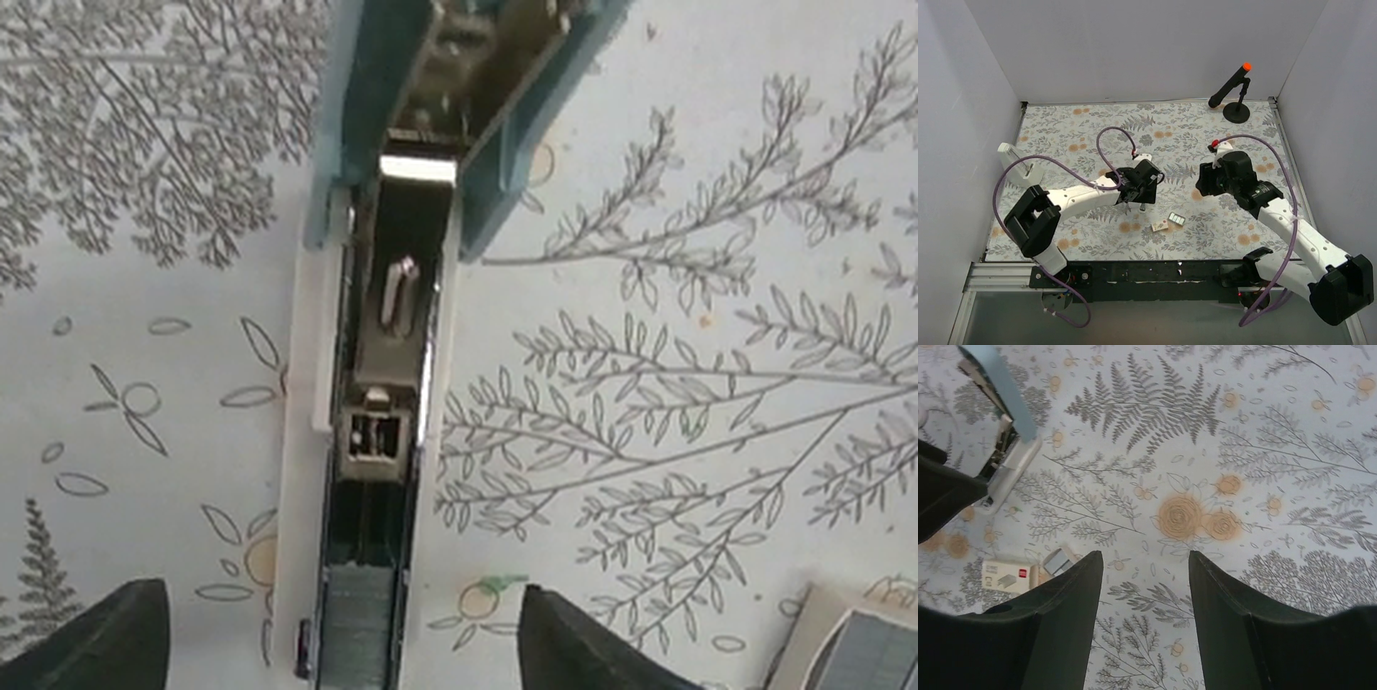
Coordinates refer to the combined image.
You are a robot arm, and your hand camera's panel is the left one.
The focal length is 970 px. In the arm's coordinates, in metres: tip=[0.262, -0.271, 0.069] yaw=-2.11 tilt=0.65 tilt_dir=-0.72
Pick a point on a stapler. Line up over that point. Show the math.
Stapler: at (380, 422)
Going straight down, the gripper lands at: (330, 565)
Gap right in the image ≈ 0.008 m
Gap up in the image ≈ 0.026 m
Image right, in the arm's axes = (cos(yaw), sin(yaw)) = (cos(-2.11), sin(-2.11)) = (-0.513, -0.858)
Image up, in the arm's axes = (-sin(yaw), cos(yaw)) = (0.858, -0.513)
Move = gap right × image right + gap up × image up = 0.008 × (-0.513, -0.858) + 0.026 × (0.858, -0.513) = (0.018, -0.020) m
Target = tip + move = (0.262, -0.271) + (0.018, -0.020) = (0.280, -0.291) m
Length of the move = √(0.018² + (-0.020)²) = 0.027 m
Lined up before moving (within 0.02 m)? 0.027 ≥ 0.02, so no
